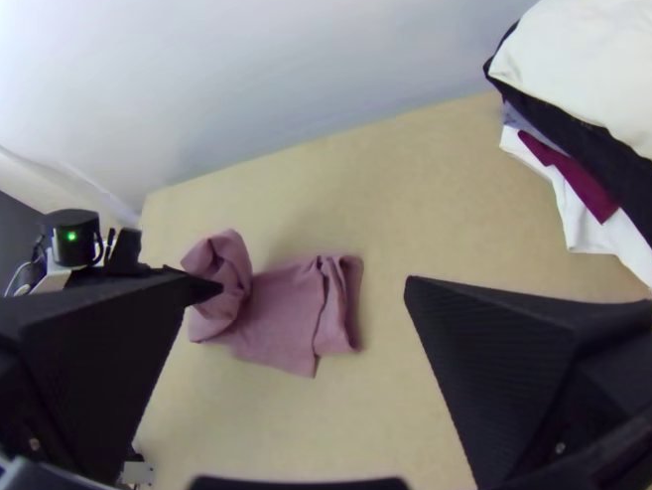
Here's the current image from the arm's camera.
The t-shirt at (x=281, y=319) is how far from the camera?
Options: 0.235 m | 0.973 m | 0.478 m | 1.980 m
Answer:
0.478 m
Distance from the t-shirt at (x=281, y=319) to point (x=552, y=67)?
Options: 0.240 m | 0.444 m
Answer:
0.444 m
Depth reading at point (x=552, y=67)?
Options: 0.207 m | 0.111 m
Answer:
0.207 m
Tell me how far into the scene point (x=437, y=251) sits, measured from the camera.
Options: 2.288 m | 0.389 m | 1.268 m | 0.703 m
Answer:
0.389 m
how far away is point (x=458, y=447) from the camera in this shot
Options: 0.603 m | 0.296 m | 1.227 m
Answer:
0.296 m
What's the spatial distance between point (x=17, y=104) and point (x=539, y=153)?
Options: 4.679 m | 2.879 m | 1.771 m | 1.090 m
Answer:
1.090 m
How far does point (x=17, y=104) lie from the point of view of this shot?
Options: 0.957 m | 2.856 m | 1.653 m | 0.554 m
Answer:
0.554 m
